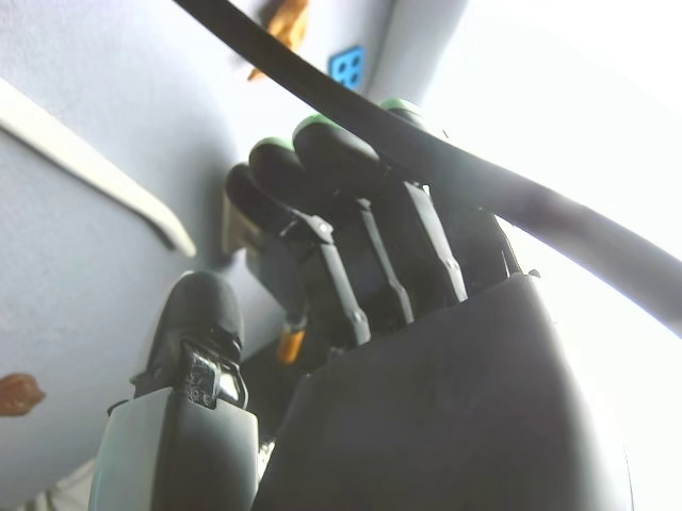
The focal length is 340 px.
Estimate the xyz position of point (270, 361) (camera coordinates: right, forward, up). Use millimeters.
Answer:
(-211, 802, -225)

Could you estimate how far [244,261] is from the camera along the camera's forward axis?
50.8 centimetres

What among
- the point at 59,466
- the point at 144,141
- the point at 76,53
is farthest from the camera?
the point at 59,466

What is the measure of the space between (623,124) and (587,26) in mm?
89

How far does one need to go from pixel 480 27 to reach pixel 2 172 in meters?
0.397

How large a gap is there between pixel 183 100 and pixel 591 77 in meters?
0.345

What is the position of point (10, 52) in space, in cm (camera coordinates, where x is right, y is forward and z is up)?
(-19.4, 18.3, 11.8)

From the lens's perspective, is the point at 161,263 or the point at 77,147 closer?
the point at 77,147

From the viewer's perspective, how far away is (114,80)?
0.757ft

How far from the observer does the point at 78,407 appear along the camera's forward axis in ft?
1.534

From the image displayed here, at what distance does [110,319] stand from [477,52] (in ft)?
1.609

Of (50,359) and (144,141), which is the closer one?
(144,141)

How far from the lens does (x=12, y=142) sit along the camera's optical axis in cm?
21.4

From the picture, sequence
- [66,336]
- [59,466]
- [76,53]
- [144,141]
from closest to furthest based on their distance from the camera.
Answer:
1. [76,53]
2. [144,141]
3. [66,336]
4. [59,466]

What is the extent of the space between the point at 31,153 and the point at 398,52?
0.348 m

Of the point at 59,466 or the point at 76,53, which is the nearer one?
the point at 76,53

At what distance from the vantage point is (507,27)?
0.308 meters

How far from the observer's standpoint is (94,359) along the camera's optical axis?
16.69 inches

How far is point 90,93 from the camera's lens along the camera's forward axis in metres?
0.225

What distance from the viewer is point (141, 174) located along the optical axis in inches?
11.59

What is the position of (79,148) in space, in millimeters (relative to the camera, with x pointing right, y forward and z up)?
(-198, 238, 82)

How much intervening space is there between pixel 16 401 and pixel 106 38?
353 millimetres

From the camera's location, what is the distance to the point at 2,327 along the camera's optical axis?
0.981ft
